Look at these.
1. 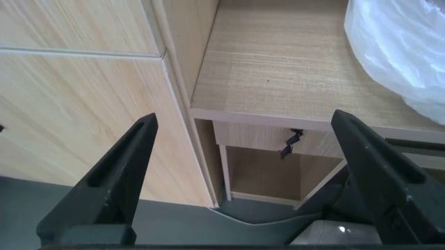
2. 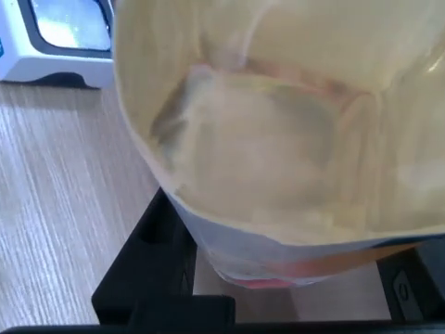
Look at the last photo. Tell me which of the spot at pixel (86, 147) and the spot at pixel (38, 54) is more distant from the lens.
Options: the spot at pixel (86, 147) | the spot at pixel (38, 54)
the spot at pixel (86, 147)
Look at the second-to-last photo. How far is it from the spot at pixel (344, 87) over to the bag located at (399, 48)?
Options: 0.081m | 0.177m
0.081m
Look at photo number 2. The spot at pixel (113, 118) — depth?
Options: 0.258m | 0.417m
0.417m
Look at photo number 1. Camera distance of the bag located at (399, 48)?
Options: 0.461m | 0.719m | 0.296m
0.296m
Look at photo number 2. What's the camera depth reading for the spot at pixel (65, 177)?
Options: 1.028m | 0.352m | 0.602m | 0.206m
0.352m
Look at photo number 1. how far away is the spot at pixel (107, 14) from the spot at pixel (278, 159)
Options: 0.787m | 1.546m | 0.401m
0.787m
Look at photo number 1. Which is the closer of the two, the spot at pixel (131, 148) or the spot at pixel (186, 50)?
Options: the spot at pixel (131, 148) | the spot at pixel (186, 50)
the spot at pixel (131, 148)
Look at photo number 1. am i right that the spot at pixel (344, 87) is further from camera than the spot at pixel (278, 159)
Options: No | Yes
No
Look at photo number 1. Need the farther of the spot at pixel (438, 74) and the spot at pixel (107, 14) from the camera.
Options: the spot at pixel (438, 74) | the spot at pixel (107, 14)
the spot at pixel (438, 74)
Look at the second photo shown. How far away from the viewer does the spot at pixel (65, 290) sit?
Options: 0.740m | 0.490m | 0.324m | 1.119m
0.324m
